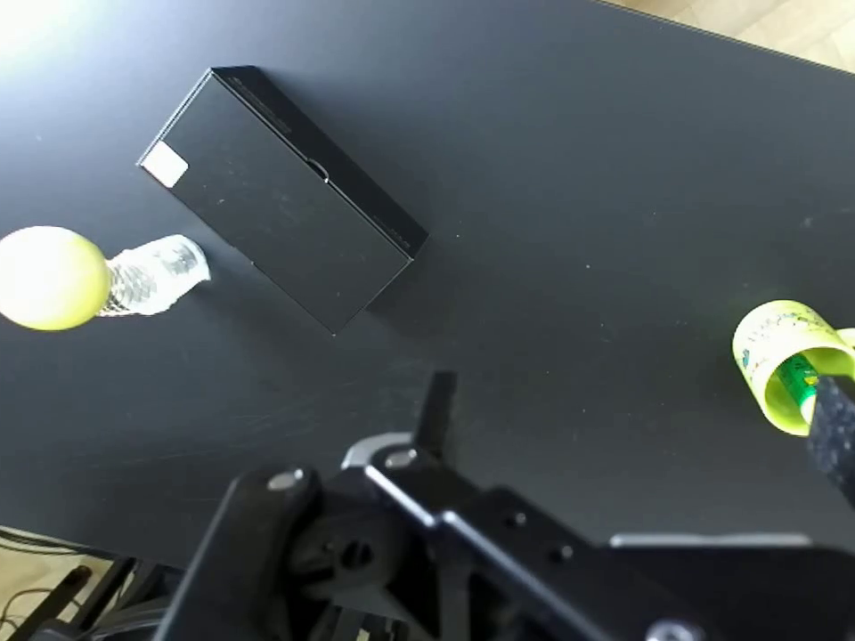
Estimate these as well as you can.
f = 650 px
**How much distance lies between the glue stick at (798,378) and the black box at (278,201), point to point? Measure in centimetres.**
45 cm

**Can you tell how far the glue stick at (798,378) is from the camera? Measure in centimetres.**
56 cm

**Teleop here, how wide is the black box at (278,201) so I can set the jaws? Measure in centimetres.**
12 cm

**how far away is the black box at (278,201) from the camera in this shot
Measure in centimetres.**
51 cm

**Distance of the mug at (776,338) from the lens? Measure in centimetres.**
54 cm

